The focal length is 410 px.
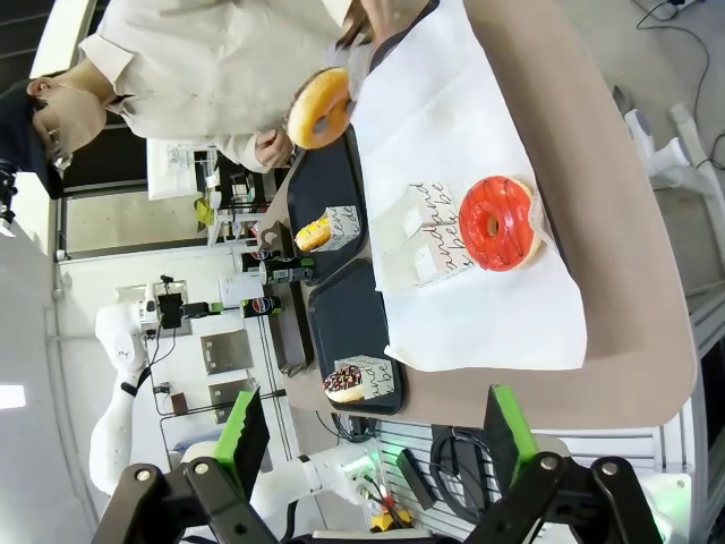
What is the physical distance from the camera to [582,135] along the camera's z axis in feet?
1.02

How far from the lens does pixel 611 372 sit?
1.031 feet

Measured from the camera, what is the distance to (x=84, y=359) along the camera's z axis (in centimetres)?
365.7

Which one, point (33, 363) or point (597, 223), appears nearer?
point (597, 223)

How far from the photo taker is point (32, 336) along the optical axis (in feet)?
10.18

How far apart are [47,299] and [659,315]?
4.75 metres

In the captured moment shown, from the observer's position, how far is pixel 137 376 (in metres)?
0.89

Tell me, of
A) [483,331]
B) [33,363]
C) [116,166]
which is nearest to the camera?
[483,331]

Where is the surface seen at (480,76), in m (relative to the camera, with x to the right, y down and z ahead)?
(0.120, -0.209, 0.374)

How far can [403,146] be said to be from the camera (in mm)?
517

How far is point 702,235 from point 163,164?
11.157ft

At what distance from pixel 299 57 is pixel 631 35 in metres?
1.15

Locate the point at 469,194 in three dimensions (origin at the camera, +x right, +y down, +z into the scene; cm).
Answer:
(10.6, -8.5, 39.3)

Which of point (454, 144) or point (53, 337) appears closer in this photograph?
point (454, 144)

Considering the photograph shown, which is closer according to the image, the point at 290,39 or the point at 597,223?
the point at 597,223

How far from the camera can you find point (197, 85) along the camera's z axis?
678mm

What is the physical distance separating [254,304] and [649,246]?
3.287ft

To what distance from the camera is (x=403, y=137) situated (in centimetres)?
51.5

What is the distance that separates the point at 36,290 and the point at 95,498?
234.1 centimetres

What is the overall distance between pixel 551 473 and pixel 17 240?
452.7cm

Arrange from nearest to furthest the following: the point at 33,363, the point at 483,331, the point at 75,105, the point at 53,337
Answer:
1. the point at 483,331
2. the point at 75,105
3. the point at 33,363
4. the point at 53,337

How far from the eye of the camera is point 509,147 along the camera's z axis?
1.186 ft

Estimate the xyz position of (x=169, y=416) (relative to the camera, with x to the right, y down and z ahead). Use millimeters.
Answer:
(-2085, 1465, 3911)
